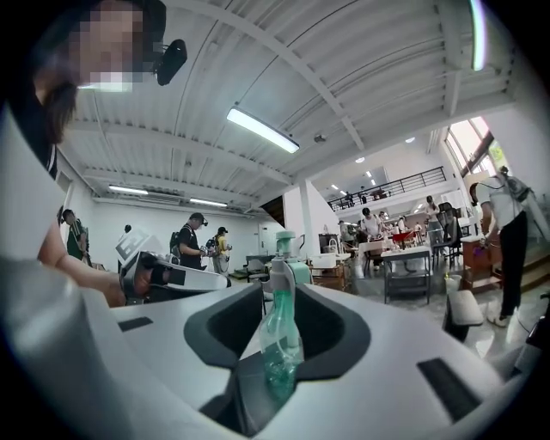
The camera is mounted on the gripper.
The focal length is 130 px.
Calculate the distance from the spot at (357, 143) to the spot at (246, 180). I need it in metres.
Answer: 2.748 m
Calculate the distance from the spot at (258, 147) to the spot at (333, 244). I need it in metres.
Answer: 2.706 m
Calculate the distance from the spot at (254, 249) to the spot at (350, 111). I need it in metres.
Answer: 5.030 m
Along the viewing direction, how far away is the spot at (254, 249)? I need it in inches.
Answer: 200.2 in
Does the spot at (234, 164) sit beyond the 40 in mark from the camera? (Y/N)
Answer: Y
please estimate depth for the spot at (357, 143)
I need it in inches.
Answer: 77.0 in
